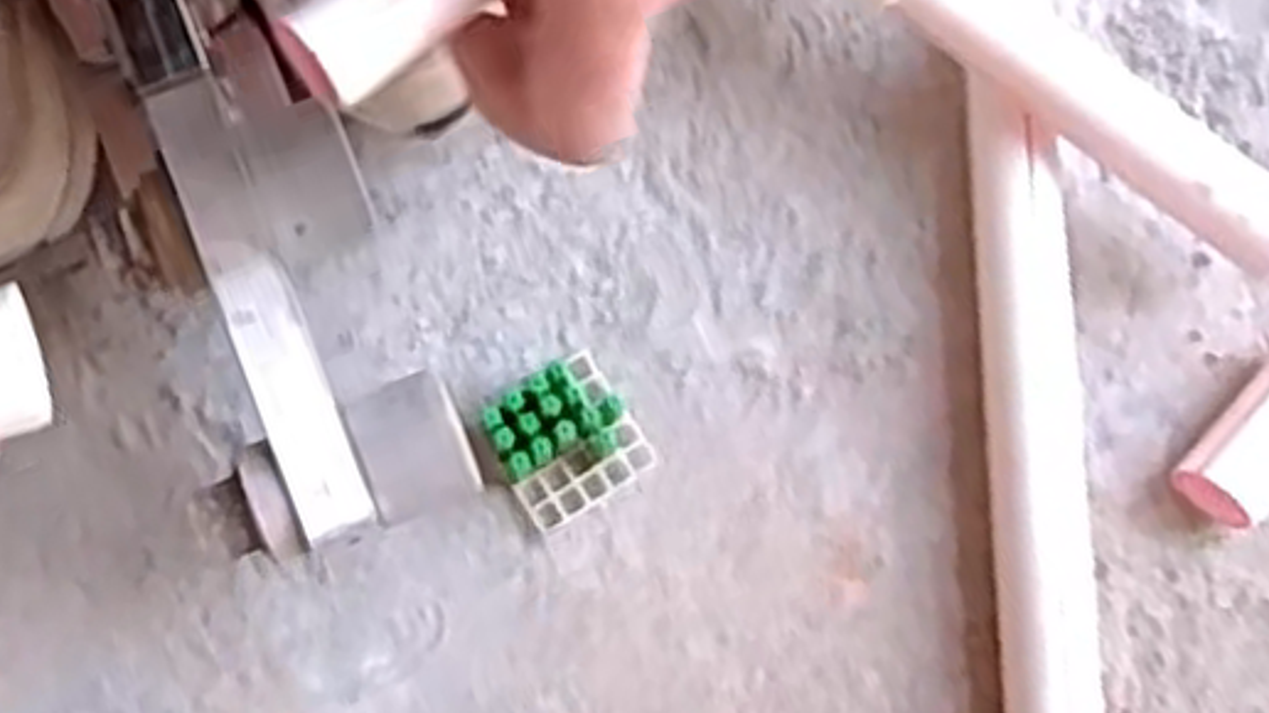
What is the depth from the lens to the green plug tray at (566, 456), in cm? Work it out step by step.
Edge pixels: (520, 379), (603, 504)
Actual size across the view: about 4.4 cm
Size in pixels = sqrt((603 - 520)^2 + (504 - 379)^2) = 150 px
Focal length: about 1610 px
Distance from the camera = focal length * actual size / size in pixels = 1610 * 4.4 / 150 = 47.2 cm
